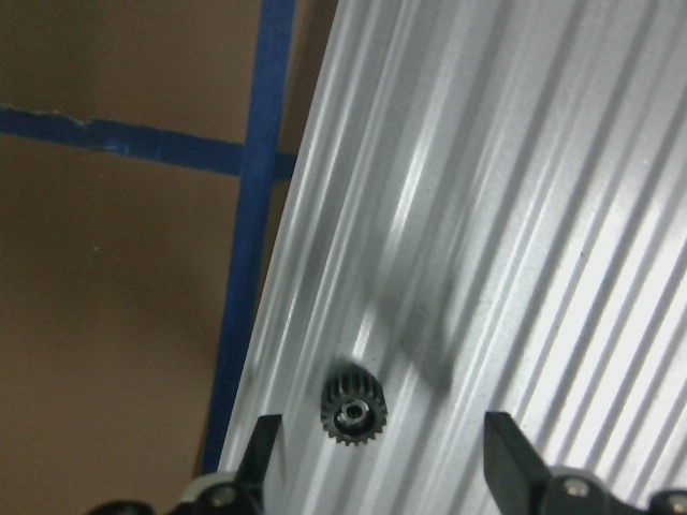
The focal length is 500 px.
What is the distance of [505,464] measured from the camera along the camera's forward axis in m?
0.123

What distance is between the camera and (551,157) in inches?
6.05

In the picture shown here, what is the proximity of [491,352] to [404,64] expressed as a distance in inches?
3.80

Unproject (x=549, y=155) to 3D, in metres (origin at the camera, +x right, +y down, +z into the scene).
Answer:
(0.062, -0.032, 0.154)

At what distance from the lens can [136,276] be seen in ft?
0.536

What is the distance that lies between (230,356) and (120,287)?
43 mm

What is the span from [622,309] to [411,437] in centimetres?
8.3

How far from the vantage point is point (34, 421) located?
0.576 feet

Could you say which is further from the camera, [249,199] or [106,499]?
[106,499]

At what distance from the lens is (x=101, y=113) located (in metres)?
0.152

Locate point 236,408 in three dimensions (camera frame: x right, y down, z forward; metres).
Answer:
(-0.037, 0.051, 0.170)

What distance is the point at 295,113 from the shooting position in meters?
0.151

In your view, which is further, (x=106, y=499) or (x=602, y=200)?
(x=106, y=499)

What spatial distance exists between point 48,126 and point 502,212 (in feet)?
0.470

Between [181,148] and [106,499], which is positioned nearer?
[181,148]

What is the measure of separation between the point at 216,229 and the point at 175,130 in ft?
0.106

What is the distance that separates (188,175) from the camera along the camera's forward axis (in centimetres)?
15.6

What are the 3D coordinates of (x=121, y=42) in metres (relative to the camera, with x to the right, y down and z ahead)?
(-0.066, -0.064, 0.147)

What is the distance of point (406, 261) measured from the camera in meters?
0.161

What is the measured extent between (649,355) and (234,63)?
0.539ft

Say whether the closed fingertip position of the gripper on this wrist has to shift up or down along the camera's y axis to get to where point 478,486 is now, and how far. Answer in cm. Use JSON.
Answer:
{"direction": "down", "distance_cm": 2.5}

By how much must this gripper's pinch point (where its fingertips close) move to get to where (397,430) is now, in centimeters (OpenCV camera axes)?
(0.6, 0.3, 1.4)

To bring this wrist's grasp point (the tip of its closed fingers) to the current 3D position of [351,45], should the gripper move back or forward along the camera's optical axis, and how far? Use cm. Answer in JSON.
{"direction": "back", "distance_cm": 1.8}

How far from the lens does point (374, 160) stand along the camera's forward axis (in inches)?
6.05

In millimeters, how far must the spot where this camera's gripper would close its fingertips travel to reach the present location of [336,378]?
24
